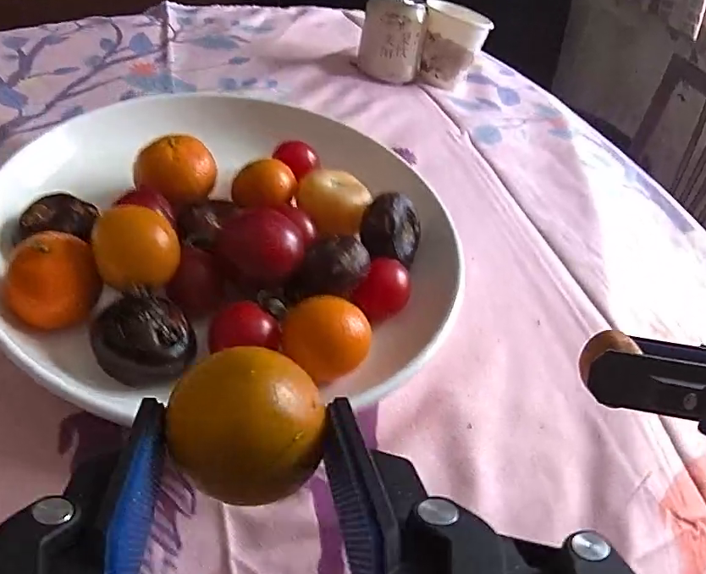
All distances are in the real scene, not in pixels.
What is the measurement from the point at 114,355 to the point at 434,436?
0.467 feet

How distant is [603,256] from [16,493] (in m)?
0.391

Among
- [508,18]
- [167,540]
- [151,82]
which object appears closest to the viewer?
[167,540]

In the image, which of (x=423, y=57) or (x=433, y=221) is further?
(x=423, y=57)

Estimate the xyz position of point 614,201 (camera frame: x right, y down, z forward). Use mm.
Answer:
(241, -75, 427)

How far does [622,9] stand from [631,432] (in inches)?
60.57

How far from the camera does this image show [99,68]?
0.416 m

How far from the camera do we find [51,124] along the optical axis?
0.335 meters

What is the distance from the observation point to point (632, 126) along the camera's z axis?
139.0 cm

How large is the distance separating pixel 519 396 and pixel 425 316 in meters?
0.069

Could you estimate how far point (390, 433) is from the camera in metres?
0.225

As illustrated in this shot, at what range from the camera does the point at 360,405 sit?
188 mm

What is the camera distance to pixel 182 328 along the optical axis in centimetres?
20.1

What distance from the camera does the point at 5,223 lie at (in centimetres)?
22.4

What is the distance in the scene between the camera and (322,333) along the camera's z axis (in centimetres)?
21.0

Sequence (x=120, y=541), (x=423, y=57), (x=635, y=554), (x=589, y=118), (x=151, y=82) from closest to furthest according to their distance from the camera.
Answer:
(x=120, y=541) → (x=635, y=554) → (x=151, y=82) → (x=423, y=57) → (x=589, y=118)

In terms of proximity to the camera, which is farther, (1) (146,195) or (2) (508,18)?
(2) (508,18)

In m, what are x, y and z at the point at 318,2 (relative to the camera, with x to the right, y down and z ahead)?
(-0.053, -0.659, 1.087)

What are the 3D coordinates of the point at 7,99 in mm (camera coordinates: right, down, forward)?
(-290, -166, 355)

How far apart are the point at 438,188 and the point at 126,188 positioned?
218 mm

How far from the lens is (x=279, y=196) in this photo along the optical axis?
27.2 centimetres

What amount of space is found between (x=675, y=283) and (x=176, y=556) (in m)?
0.400
